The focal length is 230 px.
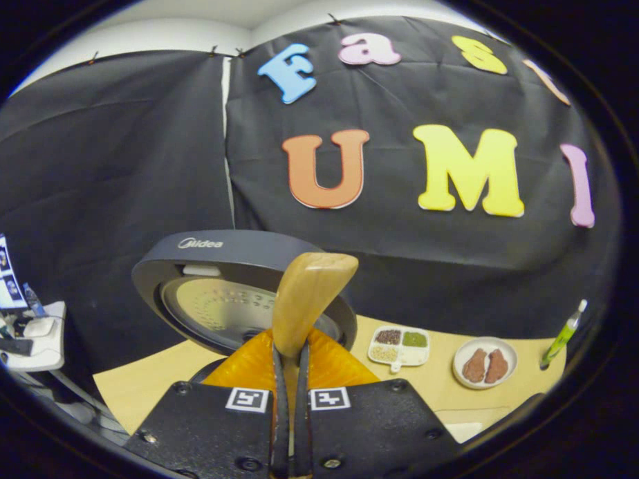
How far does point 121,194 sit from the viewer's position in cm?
71.9

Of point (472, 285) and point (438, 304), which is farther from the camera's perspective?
point (438, 304)

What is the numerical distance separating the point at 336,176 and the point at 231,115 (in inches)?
21.75

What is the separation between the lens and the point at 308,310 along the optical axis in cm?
10.1

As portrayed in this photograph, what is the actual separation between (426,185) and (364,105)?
36.9cm

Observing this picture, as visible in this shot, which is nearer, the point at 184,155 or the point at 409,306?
the point at 409,306

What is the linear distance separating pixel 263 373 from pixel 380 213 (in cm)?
65.4

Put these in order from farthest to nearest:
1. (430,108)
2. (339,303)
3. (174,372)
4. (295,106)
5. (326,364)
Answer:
(295,106) → (430,108) → (174,372) → (339,303) → (326,364)

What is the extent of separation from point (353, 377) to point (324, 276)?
0.056m

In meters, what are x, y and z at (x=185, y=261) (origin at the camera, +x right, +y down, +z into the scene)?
(-0.084, 0.016, 0.120)

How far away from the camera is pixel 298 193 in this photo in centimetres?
78.4

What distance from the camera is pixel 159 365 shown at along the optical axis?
0.375 meters

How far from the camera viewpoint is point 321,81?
64.0 cm

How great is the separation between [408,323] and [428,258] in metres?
0.268

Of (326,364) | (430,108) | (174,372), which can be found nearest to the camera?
(326,364)

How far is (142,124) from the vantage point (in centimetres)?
67.1

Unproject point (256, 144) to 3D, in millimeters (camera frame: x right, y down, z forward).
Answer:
(-240, -442, 789)

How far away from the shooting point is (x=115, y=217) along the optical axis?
2.332ft

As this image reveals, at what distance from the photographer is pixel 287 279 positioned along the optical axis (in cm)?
9.9

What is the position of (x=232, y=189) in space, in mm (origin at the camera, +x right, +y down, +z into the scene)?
(-359, -241, 853)

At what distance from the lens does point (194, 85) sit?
644 mm

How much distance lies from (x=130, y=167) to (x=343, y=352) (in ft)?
3.940

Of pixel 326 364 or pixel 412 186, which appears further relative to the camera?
pixel 412 186
